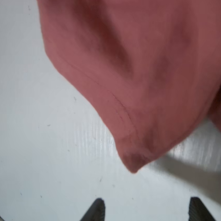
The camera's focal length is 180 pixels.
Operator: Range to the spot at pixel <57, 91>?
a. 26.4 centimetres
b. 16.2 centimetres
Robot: b
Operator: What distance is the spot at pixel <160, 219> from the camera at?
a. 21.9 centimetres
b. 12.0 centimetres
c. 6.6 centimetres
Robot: b
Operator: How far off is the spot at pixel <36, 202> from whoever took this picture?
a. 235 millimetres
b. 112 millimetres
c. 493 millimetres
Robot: a
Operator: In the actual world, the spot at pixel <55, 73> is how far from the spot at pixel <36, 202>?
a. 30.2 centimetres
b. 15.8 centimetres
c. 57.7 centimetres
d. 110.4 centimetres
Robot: b
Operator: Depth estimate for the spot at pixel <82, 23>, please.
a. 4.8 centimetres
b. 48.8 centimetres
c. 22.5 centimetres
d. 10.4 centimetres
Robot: d
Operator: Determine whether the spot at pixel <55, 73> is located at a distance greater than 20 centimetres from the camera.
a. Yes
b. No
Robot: b
